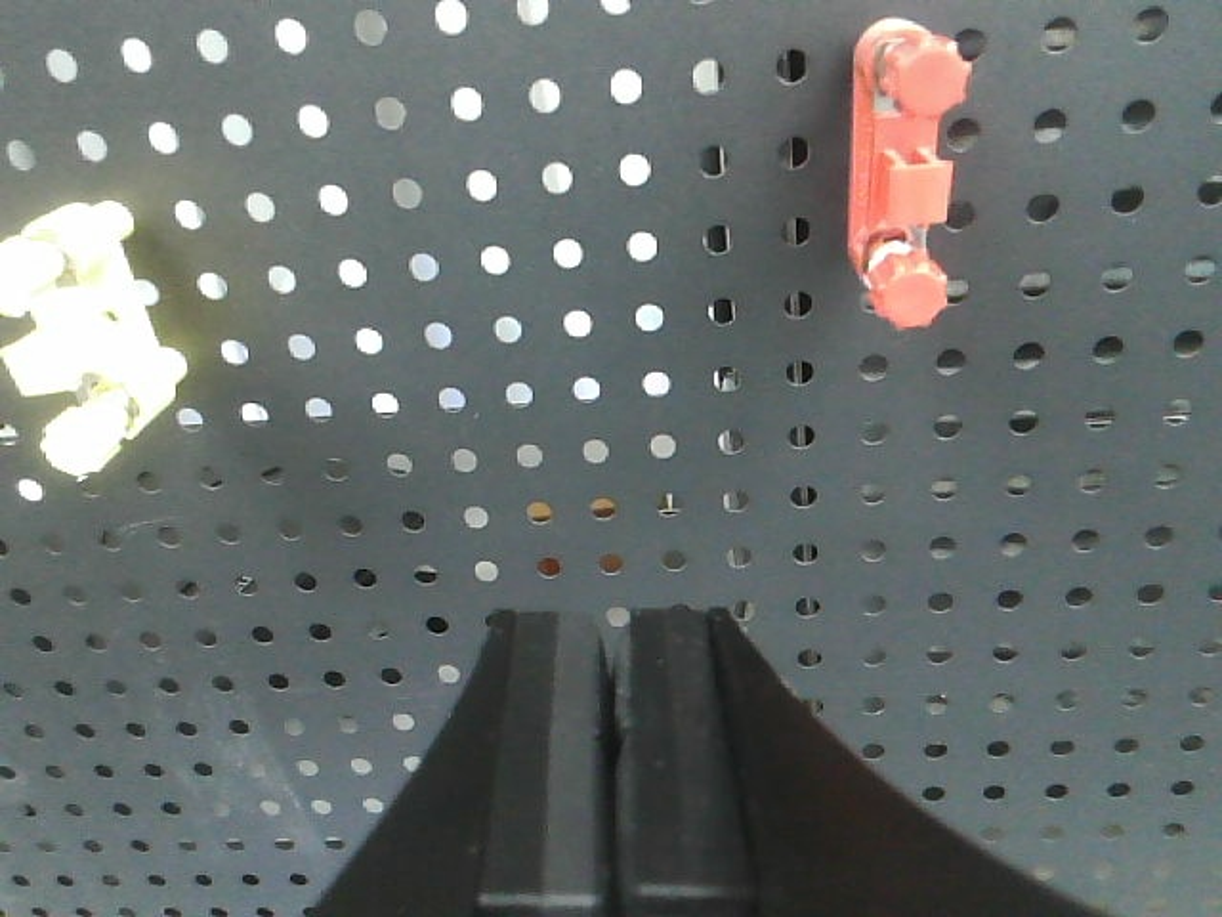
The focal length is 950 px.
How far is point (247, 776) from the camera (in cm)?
28.8
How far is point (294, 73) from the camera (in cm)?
19.0
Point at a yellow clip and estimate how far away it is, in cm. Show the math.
Location: (86, 335)
Opposite edges: (40, 218), (123, 440)
Apparent size = √((123 − 40)² + (440 − 218)²) = 237 px
Actual size ≈ 4.9 cm
Distance = focal length × actual size ÷ apparent size = 950 × 4.9 ÷ 237 = 19.6 cm
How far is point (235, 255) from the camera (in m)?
0.208
